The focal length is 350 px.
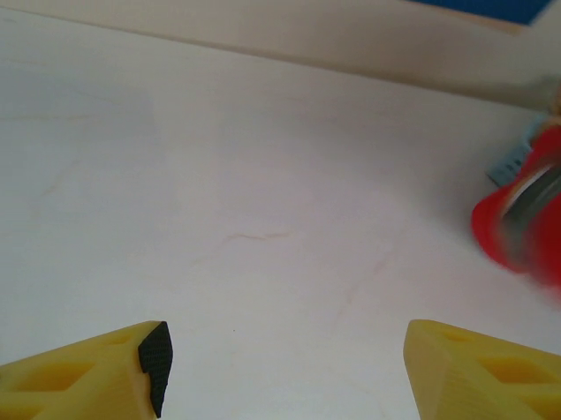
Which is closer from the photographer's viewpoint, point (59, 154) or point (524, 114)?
point (59, 154)

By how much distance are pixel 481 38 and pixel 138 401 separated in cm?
58.2

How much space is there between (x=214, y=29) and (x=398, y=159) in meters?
0.323

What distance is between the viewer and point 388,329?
1.313 ft

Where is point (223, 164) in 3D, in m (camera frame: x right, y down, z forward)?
(-0.074, -0.059, 0.448)

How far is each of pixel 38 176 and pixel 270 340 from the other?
0.329 metres

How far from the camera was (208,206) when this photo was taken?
423 millimetres

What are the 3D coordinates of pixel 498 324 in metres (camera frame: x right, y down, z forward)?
(0.270, 0.142, 0.425)

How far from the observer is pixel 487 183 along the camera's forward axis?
50.7 centimetres

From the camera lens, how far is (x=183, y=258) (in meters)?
0.394

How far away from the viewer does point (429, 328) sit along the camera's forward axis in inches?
3.24

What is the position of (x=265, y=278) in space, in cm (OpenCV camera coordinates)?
(-1.7, 7.9, 40.0)

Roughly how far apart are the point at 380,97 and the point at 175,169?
0.328 meters

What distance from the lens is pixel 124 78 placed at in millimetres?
474

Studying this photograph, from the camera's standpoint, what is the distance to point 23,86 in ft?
1.460

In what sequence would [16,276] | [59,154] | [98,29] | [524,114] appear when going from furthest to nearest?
[524,114], [98,29], [59,154], [16,276]

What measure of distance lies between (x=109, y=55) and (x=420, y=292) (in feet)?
1.723

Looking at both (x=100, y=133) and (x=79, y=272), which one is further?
(x=100, y=133)

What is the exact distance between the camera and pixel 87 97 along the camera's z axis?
0.453 m

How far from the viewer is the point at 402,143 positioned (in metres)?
0.509

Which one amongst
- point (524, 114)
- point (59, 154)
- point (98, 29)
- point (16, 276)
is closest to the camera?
point (16, 276)

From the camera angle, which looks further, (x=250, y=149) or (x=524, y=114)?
(x=524, y=114)

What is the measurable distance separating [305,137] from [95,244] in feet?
0.970
